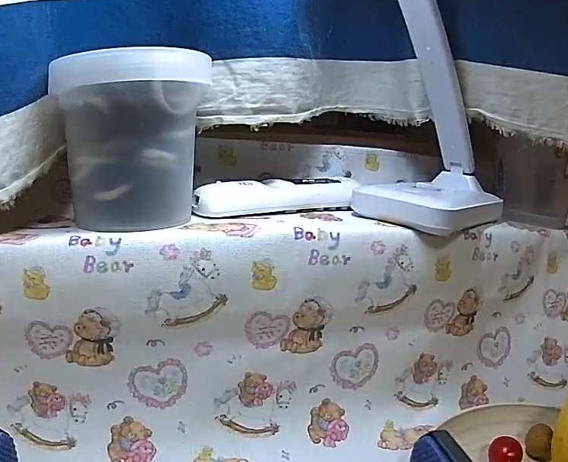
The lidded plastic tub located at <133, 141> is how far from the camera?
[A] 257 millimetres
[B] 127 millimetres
A
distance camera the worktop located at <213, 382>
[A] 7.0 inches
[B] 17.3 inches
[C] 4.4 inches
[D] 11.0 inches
D
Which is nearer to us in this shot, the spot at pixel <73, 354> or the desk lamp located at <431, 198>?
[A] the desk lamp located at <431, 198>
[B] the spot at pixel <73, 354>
B
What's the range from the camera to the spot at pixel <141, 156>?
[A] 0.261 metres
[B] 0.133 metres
A
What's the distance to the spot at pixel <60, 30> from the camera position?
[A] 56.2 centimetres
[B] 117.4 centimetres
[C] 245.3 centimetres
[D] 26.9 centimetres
D
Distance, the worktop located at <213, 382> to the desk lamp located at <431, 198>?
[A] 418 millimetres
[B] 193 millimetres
B
